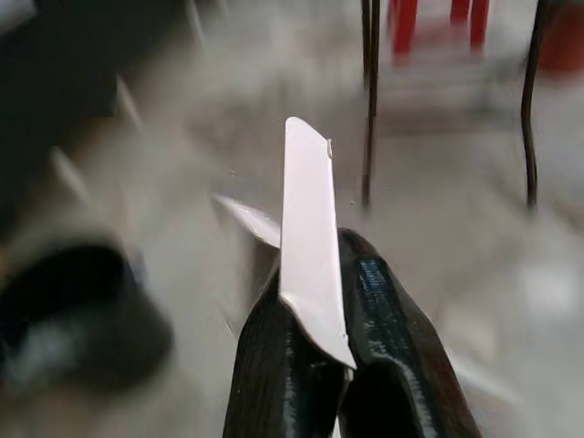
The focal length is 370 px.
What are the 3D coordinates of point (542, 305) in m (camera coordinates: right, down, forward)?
(0.534, 0.191, 0.792)

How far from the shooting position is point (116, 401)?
2.743 feet

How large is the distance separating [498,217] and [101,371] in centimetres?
96.7

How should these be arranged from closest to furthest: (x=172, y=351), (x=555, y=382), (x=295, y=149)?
(x=295, y=149)
(x=555, y=382)
(x=172, y=351)

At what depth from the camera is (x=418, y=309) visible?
6.4cm

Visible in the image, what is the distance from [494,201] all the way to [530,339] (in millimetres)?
353

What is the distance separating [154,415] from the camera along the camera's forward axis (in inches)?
31.71

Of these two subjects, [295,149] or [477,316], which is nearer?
[295,149]

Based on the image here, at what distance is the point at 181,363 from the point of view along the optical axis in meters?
0.856

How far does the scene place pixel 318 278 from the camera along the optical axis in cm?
6.4

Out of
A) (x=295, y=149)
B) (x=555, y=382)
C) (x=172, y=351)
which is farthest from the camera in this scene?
(x=172, y=351)

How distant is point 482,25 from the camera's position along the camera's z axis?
135.2 centimetres

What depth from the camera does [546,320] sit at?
30.62 inches

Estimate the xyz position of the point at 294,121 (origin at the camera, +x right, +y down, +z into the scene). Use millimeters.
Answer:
(0, -25, 96)

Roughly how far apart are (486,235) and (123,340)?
0.852 metres

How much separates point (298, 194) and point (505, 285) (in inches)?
35.26

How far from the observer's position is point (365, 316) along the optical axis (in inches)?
2.39

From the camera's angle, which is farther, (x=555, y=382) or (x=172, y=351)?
(x=172, y=351)

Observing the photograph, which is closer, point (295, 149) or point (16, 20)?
point (295, 149)

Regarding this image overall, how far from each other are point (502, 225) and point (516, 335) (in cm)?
26.8

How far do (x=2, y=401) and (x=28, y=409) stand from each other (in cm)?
8.3

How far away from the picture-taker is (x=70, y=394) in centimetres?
86.5

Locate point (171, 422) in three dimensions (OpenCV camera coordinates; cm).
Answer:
(-26.8, 44.4, 79.1)
